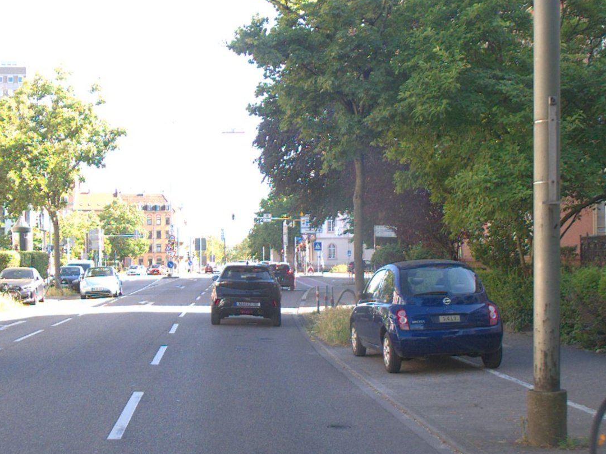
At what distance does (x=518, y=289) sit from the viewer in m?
19.3

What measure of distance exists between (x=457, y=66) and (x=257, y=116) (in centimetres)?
606

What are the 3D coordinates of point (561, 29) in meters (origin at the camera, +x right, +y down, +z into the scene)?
(2.21, -1.61, 8.06)

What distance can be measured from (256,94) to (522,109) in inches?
247

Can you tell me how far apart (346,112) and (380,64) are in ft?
6.25

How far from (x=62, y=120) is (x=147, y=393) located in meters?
34.5

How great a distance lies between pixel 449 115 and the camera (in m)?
18.8

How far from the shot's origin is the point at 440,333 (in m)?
12.6

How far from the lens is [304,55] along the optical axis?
17947mm

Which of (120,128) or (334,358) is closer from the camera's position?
(334,358)

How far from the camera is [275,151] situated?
49.1m

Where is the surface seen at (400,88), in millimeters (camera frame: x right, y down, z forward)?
(1993, -2719, 18957)

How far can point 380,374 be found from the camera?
41.9ft

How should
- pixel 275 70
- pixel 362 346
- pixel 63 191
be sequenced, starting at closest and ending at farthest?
1. pixel 362 346
2. pixel 275 70
3. pixel 63 191

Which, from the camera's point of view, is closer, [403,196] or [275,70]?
[275,70]

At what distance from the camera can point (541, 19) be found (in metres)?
8.04

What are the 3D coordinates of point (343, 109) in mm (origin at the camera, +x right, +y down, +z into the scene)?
(821, -2274, 18655)

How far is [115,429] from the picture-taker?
827cm

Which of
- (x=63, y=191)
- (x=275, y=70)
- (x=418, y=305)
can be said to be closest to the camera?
(x=418, y=305)

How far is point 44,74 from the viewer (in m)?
45.1

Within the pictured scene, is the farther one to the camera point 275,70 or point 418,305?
point 275,70

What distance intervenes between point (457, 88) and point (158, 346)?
702 cm

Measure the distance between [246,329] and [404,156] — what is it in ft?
18.5
